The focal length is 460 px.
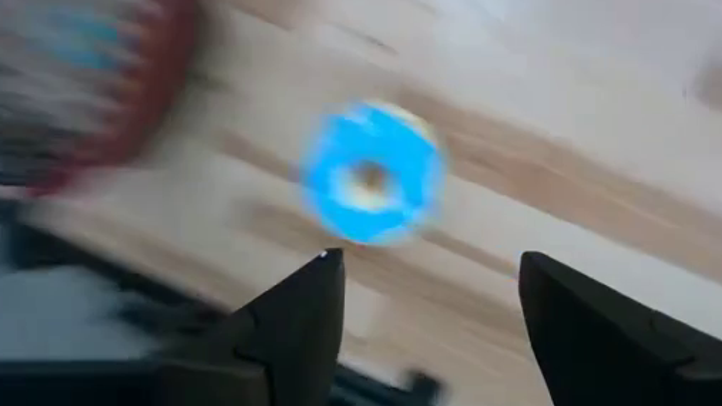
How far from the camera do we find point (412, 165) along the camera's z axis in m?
0.26

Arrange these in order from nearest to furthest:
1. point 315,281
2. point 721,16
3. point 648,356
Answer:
point 648,356, point 315,281, point 721,16

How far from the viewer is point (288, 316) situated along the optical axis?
0.07 m

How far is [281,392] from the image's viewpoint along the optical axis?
66mm

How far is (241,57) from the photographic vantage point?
0.990 ft

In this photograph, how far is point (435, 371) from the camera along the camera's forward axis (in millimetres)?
297

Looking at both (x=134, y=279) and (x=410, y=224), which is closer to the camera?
(x=410, y=224)

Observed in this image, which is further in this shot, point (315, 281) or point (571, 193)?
point (571, 193)

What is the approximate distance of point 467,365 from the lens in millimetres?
292

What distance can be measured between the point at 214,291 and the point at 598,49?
0.943 ft

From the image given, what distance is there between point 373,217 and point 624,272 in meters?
0.15

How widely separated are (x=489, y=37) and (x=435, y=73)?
0.123ft

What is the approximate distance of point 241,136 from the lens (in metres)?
0.31

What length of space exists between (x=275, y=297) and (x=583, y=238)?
23.7 cm

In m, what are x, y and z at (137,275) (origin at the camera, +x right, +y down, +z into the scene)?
(-0.156, 0.051, 0.336)

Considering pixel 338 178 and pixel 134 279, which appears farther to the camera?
pixel 134 279

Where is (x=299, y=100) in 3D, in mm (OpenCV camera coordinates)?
(-38, -65, 296)

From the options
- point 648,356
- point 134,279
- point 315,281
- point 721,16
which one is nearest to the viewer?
point 648,356

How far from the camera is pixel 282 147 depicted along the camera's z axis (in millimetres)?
303

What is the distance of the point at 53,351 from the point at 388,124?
28.1 centimetres

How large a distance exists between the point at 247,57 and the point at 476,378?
0.25 metres

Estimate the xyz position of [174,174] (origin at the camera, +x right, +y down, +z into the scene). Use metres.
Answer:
(-0.126, -0.020, 0.322)

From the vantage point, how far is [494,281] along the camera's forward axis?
0.28 metres
